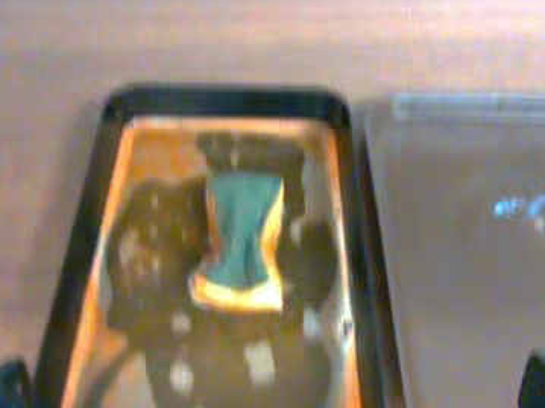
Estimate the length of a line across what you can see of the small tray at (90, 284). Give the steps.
True span ≈ 19.8 cm
Opposite edges: (61, 275), (365, 279)
Span in pixels = √((365 − 61)² + (279 − 275)²) = 304 px
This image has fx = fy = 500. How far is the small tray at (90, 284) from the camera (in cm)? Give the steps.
Distance = focal length × true span / span in pixels = 500 × 19.8 / 304 = 32.6 cm
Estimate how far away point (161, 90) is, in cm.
40.3
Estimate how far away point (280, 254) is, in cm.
34.3
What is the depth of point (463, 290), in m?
0.33
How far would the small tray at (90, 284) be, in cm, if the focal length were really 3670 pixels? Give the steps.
Distance = focal length × true span / span in pixels = 3670 × 19.8 / 304 = 239.0 cm
